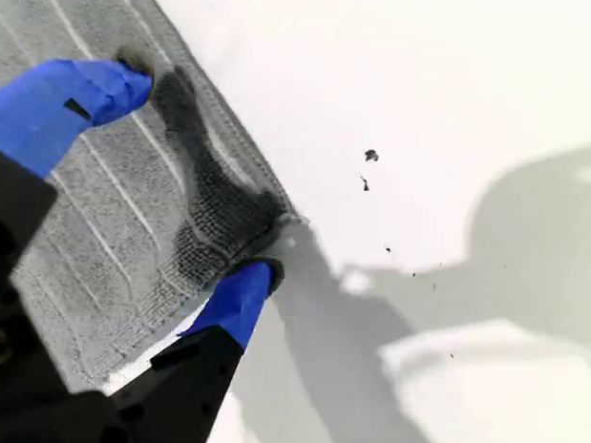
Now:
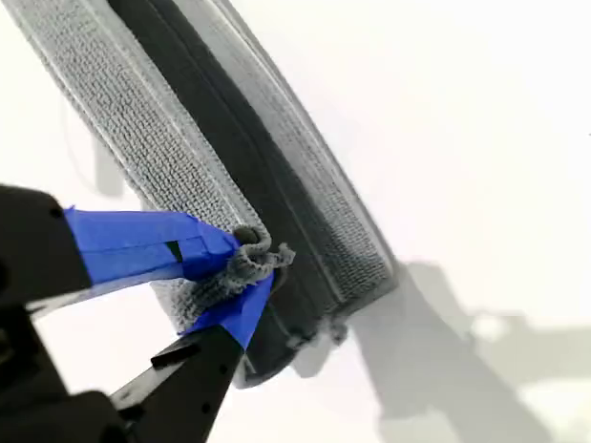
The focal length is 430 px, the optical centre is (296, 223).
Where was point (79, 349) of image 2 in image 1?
out of view
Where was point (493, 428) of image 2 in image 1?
out of view
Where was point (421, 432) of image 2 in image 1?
out of view
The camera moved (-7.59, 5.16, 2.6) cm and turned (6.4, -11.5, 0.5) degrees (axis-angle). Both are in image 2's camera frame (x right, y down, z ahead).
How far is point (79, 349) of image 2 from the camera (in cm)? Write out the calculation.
Same point in image 1: out of view, so can't triangulate
Estimated depth ≈ 26.5 cm
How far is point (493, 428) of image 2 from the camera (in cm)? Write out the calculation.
Same point in image 1: out of view, so can't triangulate
Estimated depth ≈ 15.5 cm
